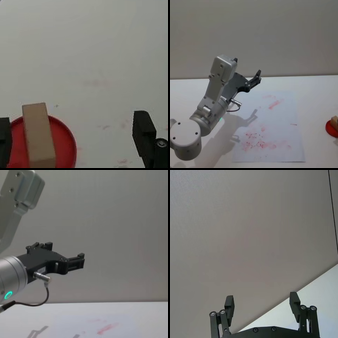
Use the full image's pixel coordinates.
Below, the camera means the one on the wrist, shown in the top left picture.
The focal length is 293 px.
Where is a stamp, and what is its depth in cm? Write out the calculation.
Location: (37, 139)
Endpoints: (25, 141), (52, 138)
Size in the image = √((52 - 25)² + (141 - 138)²) = 27 px
Actual size ≈ 1.8 cm
Depth = focal length × actual size / size in the image = 293 × 1.8 / 27 = 19.5 cm
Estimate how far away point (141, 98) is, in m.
0.289
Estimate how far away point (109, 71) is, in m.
0.313
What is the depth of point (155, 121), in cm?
27.1
